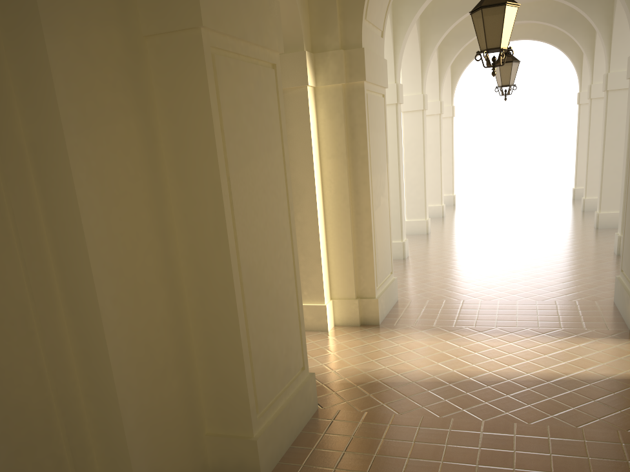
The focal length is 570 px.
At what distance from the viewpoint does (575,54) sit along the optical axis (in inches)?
880

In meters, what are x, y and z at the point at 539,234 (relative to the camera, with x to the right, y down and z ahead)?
(6.17, -0.03, 15.72)

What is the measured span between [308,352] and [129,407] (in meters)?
4.19

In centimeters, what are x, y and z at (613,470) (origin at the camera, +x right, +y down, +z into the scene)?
(245, 190, 438)

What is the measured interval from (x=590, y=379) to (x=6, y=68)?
6.12m

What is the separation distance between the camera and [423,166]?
56.4ft

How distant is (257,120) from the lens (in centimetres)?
496

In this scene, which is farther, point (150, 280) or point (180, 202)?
point (180, 202)

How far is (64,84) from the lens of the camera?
3509 millimetres

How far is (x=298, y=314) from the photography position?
5719 millimetres

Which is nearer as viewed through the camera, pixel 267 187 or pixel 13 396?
pixel 13 396

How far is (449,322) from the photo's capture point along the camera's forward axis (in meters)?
8.61

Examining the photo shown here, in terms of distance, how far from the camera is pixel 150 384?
4.05 metres

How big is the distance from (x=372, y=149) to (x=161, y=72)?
4823 mm

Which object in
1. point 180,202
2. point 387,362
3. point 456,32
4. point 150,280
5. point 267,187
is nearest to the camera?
point 150,280

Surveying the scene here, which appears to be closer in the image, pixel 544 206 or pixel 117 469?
pixel 117 469

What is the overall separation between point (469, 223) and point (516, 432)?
1432 centimetres

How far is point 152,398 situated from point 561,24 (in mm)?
19029

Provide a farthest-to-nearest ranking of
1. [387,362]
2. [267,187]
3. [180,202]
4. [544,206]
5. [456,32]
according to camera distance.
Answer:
[544,206]
[456,32]
[387,362]
[267,187]
[180,202]

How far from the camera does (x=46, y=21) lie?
3427 mm

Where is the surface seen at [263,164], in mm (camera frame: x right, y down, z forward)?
(-446, -602, 5018)

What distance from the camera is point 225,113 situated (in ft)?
14.5

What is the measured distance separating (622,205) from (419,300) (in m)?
5.45
